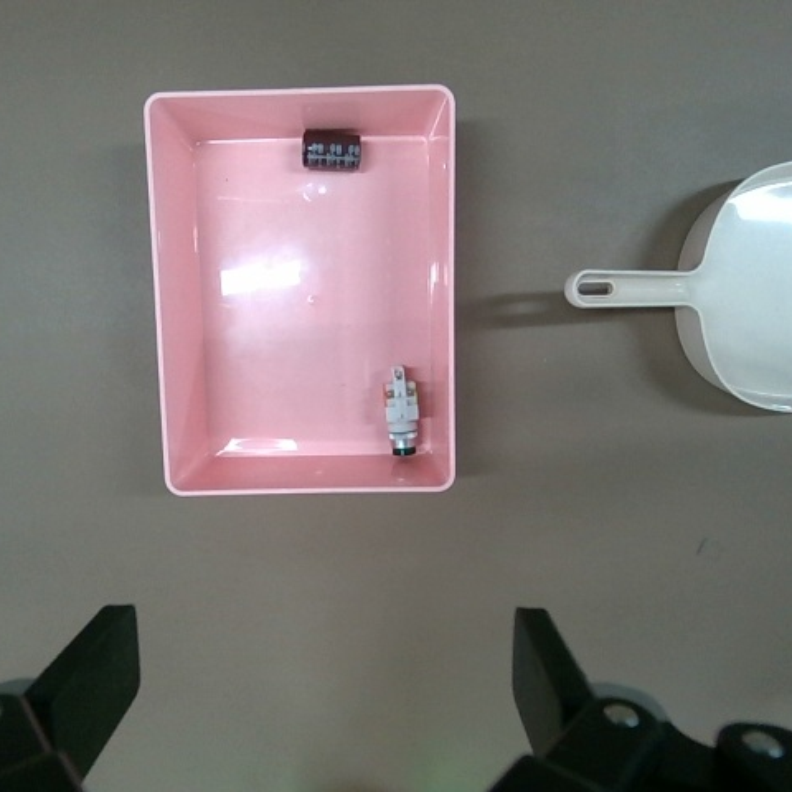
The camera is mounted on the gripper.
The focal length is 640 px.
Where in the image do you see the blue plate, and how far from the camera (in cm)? not visible
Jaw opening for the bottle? not visible
